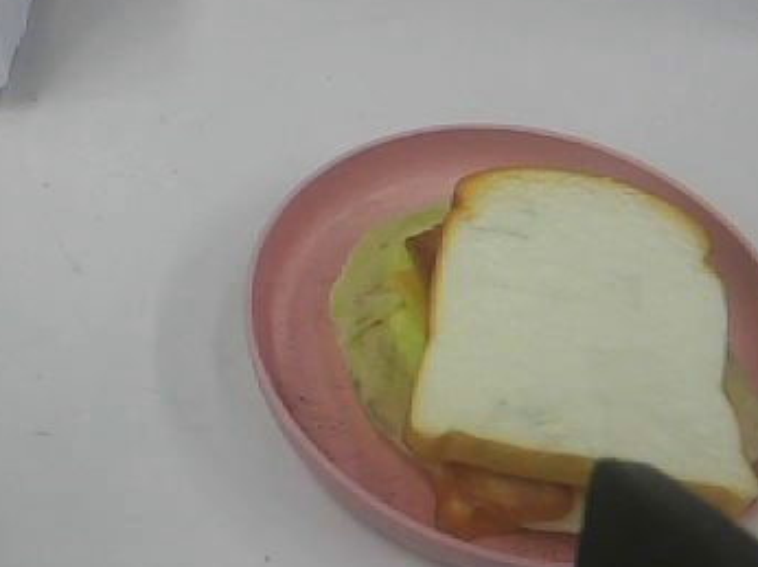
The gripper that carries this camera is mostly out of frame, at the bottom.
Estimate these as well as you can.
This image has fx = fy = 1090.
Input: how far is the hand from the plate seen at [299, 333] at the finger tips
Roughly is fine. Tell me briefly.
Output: Around 31 cm, I'd say.
